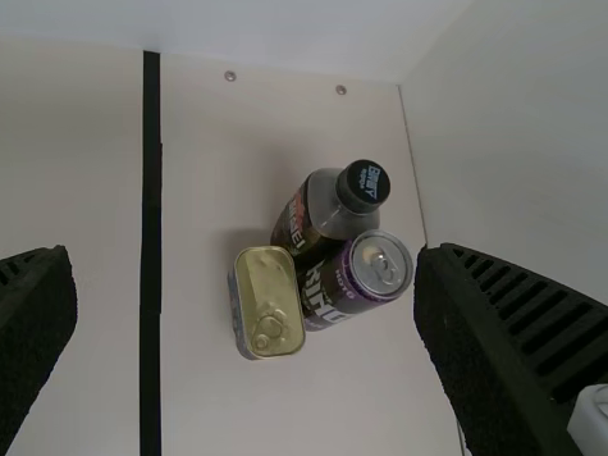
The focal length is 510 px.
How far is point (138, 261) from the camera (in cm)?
47.6
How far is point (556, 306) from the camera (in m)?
0.084
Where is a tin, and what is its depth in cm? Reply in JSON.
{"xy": [266, 302], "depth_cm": 45.1}
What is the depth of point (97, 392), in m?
0.427
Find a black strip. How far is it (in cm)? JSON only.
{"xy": [150, 306], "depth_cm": 46.5}
